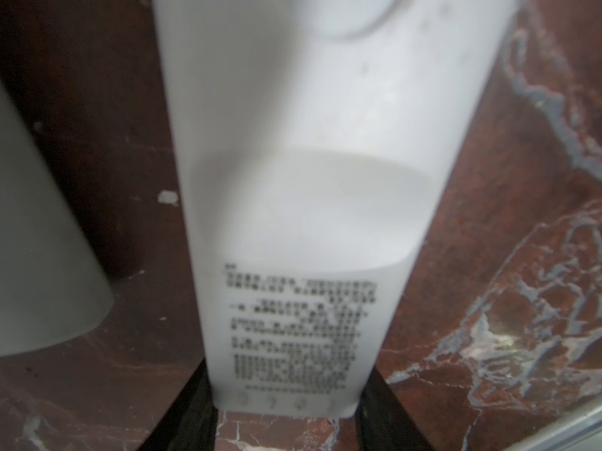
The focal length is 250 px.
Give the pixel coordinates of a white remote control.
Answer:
(303, 218)

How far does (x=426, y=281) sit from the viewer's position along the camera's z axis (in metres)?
0.08

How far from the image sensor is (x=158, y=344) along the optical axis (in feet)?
0.29

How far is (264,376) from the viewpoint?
0.07 meters

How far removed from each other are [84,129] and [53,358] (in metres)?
0.09

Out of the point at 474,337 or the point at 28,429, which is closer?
the point at 474,337

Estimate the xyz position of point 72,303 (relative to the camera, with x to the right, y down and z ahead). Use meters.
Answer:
(-0.056, 0.018, 0.059)

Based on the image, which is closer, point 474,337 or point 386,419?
point 386,419

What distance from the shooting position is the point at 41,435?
4.86 inches

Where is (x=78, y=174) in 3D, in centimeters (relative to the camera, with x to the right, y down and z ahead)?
(-5.4, -1.1, 5.9)

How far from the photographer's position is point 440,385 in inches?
4.18

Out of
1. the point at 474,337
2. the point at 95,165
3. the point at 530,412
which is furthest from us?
the point at 530,412

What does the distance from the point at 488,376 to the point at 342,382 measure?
70mm

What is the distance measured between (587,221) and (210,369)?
0.11 meters

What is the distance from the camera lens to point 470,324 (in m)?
0.09

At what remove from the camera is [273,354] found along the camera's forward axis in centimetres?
6.7

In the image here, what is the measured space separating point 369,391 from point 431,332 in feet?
0.11

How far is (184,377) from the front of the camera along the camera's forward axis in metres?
0.10
